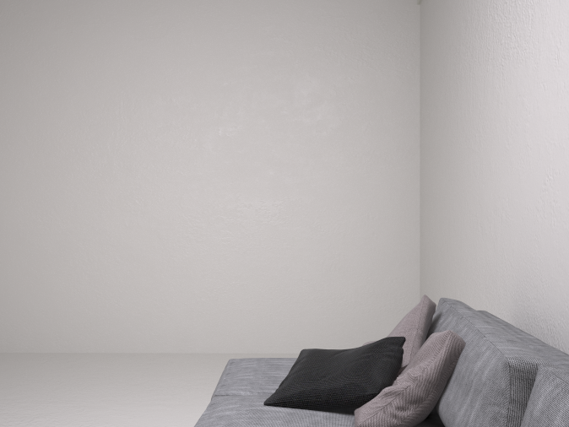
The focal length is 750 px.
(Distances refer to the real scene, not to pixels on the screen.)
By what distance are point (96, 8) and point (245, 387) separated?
4688 millimetres

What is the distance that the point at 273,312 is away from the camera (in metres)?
6.33

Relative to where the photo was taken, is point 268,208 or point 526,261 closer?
point 526,261

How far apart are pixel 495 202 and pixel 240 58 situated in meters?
3.60

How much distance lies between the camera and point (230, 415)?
230 cm

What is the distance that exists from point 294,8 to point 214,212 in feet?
6.01

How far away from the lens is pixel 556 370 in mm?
1455

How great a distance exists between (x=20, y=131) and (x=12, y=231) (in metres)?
0.87

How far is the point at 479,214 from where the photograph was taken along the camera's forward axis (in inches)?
144

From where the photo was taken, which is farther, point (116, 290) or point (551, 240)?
point (116, 290)

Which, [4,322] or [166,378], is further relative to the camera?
[4,322]

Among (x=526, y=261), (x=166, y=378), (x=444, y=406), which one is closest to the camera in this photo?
(x=444, y=406)

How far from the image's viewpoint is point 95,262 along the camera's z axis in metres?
6.44

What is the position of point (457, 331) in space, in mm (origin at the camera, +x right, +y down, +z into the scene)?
(547, 373, 2342)

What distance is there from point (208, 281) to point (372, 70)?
2254 millimetres

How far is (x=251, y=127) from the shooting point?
6378 mm

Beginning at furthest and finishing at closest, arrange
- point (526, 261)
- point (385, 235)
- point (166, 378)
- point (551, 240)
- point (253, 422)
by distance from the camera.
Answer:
point (385, 235) > point (166, 378) > point (526, 261) > point (551, 240) > point (253, 422)

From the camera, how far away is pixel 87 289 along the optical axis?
21.1ft

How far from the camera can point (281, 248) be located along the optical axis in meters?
6.34

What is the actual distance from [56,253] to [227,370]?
3918 millimetres

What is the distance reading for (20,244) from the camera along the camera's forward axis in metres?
6.49

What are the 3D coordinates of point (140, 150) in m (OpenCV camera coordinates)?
(-1.23, -0.53, 6.44)

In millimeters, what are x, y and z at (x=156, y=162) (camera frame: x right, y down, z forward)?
(-1089, -432, 6425)
